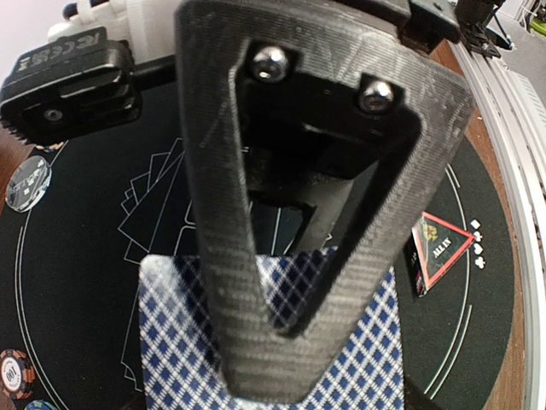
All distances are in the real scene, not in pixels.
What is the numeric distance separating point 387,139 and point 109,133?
26.6 cm

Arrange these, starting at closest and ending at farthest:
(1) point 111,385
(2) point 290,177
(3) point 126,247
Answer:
1. (2) point 290,177
2. (1) point 111,385
3. (3) point 126,247

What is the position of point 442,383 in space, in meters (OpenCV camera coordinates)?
(0.107, 0.112, 0.146)

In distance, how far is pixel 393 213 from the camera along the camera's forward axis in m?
0.053

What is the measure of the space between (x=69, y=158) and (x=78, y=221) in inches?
3.05

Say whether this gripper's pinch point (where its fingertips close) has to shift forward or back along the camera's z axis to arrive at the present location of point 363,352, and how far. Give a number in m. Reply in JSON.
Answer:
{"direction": "back", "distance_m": 0.035}

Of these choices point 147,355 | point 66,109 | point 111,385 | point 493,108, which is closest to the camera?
point 147,355

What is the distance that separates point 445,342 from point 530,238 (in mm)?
138

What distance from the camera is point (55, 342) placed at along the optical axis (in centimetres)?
15.3

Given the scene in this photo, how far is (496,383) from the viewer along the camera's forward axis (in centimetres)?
14.4

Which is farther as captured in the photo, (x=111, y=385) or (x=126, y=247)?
(x=126, y=247)

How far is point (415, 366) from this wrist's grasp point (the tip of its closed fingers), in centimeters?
11.4

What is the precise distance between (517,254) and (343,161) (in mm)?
206

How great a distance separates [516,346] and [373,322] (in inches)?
7.96

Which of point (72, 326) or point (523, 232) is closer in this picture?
point (72, 326)

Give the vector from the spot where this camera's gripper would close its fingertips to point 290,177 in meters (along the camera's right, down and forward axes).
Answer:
(0.003, -0.068, 0.022)

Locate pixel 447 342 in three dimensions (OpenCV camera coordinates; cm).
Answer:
(11.3, 8.7, 15.9)

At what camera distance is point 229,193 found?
0.159 ft

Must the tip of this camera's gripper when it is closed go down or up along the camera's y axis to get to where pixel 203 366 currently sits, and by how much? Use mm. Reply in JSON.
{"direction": "up", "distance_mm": 21}

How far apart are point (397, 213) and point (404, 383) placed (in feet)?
0.149

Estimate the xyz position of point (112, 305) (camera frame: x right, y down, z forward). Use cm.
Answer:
(-11.7, 6.4, 16.9)

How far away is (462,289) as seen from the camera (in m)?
0.174

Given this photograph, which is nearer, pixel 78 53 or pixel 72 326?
pixel 78 53

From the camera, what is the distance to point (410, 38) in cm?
6.3

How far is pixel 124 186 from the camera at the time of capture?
211 millimetres

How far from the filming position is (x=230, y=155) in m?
0.048

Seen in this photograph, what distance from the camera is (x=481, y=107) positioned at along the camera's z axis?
265 mm
